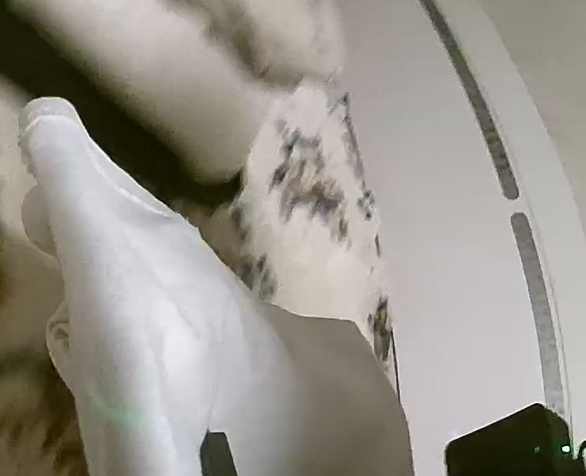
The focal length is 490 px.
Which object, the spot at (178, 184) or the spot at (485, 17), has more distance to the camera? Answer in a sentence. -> It's the spot at (485, 17).
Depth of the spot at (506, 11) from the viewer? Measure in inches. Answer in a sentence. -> I'd estimate 47.0 inches.
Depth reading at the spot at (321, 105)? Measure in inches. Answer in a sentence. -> The depth is 36.8 inches.
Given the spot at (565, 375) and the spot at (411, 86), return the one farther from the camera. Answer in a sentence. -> The spot at (411, 86) is further.
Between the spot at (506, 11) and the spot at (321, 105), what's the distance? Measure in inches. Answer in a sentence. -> They're about 29.5 inches apart.
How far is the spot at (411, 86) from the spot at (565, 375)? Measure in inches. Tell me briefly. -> Somewhere around 30.3 inches.
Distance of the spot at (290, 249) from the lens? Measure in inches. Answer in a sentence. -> I'd estimate 24.6 inches.
